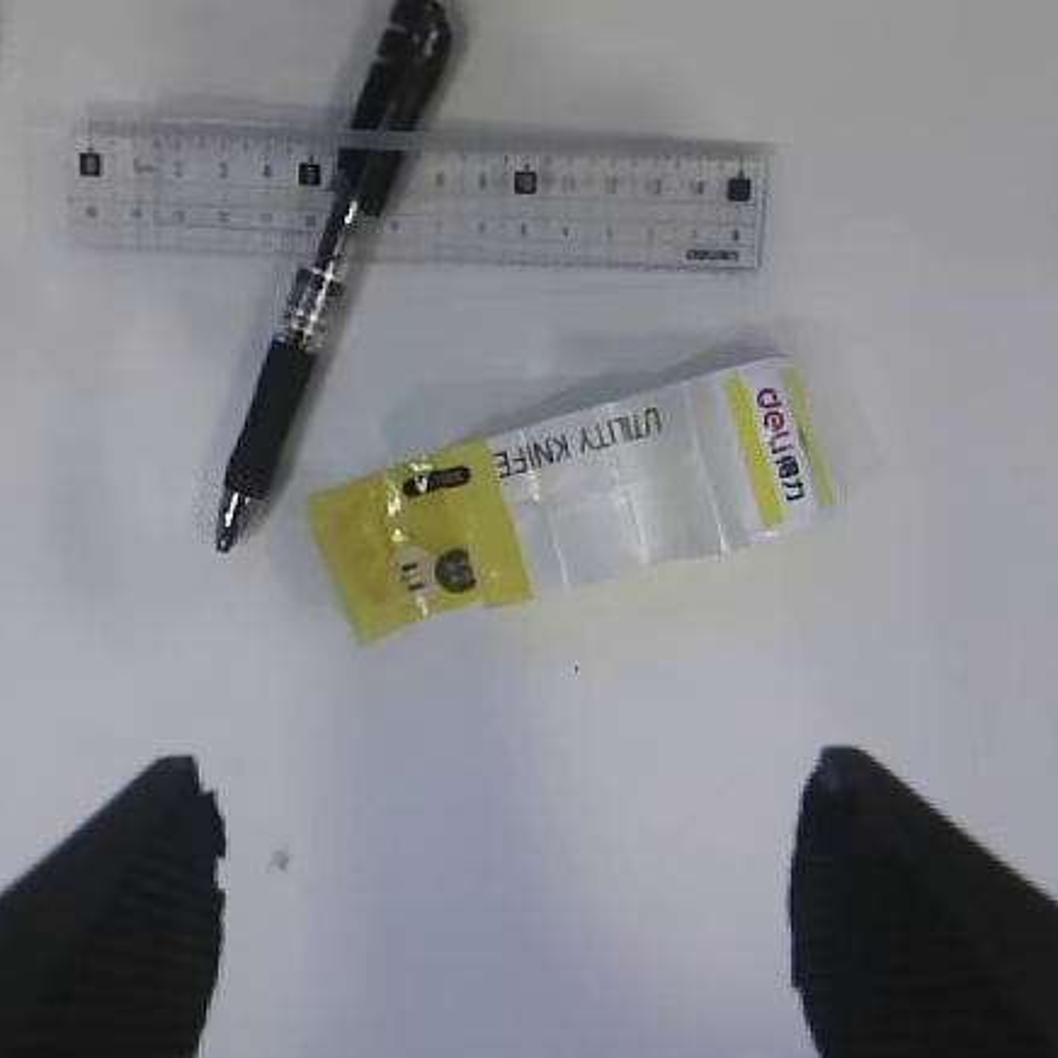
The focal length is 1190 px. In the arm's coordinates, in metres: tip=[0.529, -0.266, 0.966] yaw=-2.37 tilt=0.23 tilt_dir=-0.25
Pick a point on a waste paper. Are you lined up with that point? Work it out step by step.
Waste paper: pixel (564, 496)
Where the gripper would land: (563, 498)
Error right in the image ≈ 0.000 m
Error up in the image ≈ 0.000 m
Image right, in the arm's axes = (cos(yaw), sin(yaw)) = (cos(-2.37), sin(-2.37)) = (-0.717, -0.697)
Image up, in the arm's axes = (-sin(yaw), cos(yaw)) = (0.697, -0.717)
Move = error right × image right + error up × image up = 0.000 × (-0.717, -0.697) + 0.000 × (0.697, -0.717) = (0.000, 0.000) m
Target = tip + move = (0.529, -0.266) + (0.000, 0.000) = (0.529, -0.266) m
Distance to move = √(0.000² + 0.000²) = 0.000 m
Lined up (within 0.02 m)? 0.000 < 0.02, so yes
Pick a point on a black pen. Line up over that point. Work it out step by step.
Black pen: pixel (331, 270)
Where the gripper would land: (563, 498)
Error right in the image ≈ -0.057 m
Error up in the image ≈ 0.049 m
Image right, in the arm's axes = (cos(yaw), sin(yaw)) = (cos(-2.37), sin(-2.37)) = (-0.717, -0.697)
Image up, in the arm's axes = (-sin(yaw), cos(yaw)) = (0.697, -0.717)
Move = error right × image right + error up × image up = -0.057 × (-0.717, -0.697) + 0.049 × (0.697, -0.717) = (0.075, 0.005) m
Target = tip + move = (0.529, -0.266) + (0.075, 0.005) = (0.604, -0.261) m
Distance to move = √(0.075² + 0.005²) = 0.075 m
Already lined up (within 0.02 m)? 0.075 ≥ 0.02, so no
